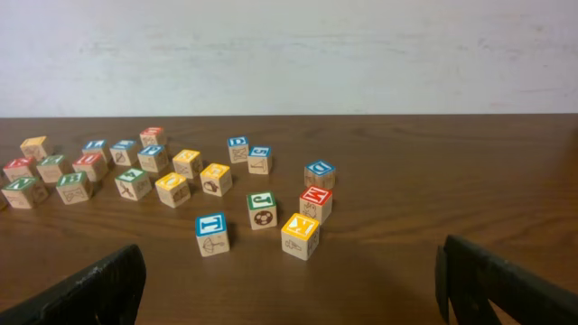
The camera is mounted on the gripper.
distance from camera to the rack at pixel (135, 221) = not in this picture
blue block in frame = 1
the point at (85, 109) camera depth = 0.642 m
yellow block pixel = (300, 236)
